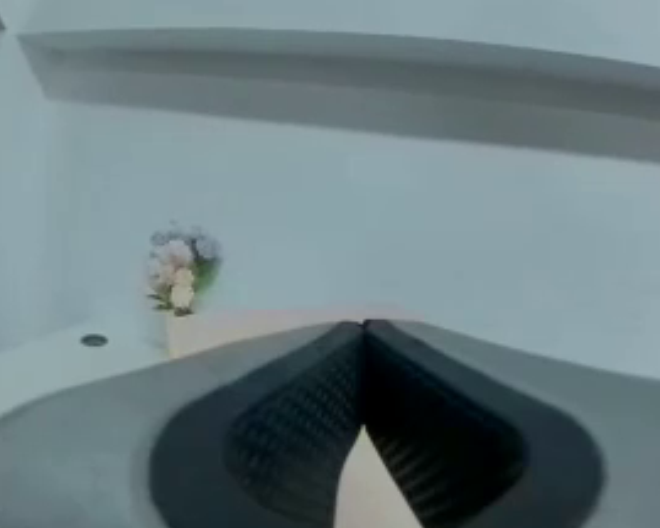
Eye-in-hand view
So how far away from us is the point at (514, 217) in this picture? Answer: ~28.0 inches
Using depth, how far is the point at (514, 217) from the point at (504, 151)? Answer: ~5.5 inches
Estimate depth: the point at (231, 192). Answer: ~32.9 inches
How far is the point at (543, 394) from where the picture was taken? Answer: ~2.9 inches
What is the depth value of the point at (347, 151)? Answer: ~30.0 inches
